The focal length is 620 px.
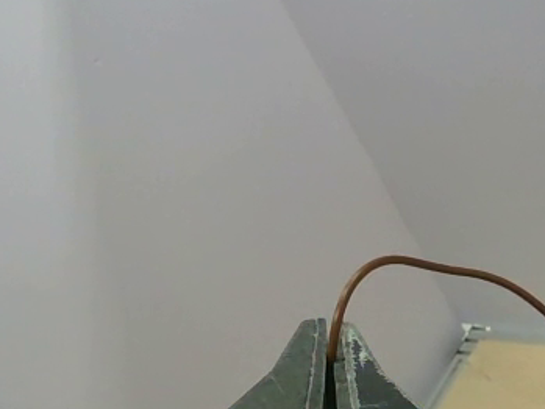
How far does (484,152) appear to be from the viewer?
0.827 metres

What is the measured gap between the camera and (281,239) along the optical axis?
0.870 meters

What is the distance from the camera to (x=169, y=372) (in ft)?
2.475

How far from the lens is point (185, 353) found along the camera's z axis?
0.768 metres

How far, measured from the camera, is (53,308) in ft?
2.246

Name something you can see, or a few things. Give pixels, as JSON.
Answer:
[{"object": "brown cable", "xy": [483, 275]}]

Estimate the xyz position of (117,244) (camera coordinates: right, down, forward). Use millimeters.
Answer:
(-178, 48, 732)

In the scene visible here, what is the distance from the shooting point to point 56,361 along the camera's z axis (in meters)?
0.680

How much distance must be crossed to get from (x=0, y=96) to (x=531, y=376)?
798mm

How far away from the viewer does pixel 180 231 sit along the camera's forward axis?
2.559ft

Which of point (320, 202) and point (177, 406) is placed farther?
point (320, 202)

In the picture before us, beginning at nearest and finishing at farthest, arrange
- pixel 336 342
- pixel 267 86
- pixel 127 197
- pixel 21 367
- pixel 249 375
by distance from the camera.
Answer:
1. pixel 336 342
2. pixel 21 367
3. pixel 127 197
4. pixel 249 375
5. pixel 267 86

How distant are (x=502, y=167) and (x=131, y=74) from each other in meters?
0.492

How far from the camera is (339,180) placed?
94.3 centimetres

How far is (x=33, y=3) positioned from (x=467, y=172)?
583 millimetres

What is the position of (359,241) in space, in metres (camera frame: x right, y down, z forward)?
(0.138, 0.058, 0.959)

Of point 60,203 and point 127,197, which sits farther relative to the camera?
point 127,197

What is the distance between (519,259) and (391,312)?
0.223 m
